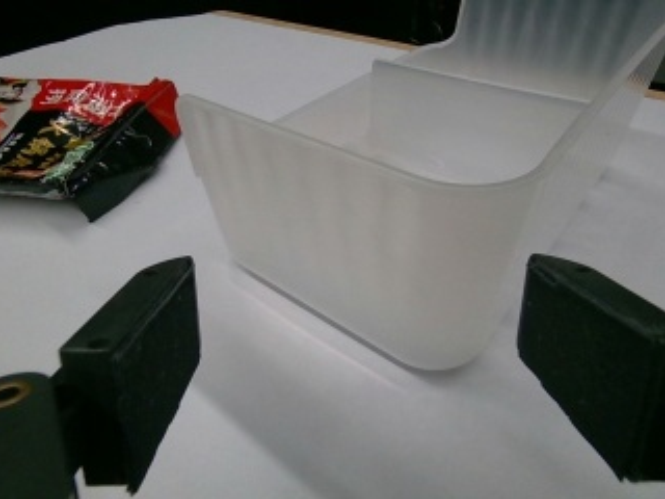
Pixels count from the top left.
1. Does the camera see pixel (549, 408) at a greater distance than pixel (3, 196)? Answer yes or no.
No.
2. Does the camera see pixel (524, 113) at a greater distance than pixel (219, 23)? Answer yes or no.
No.
3. Does the camera see pixel (254, 32) at a greater distance than pixel (412, 202)? Answer yes or no.
Yes.
4. Guess how far pixel (626, 360) is from the lens. I need it in cm. Answer in a sentence.
That's 7.1 cm.
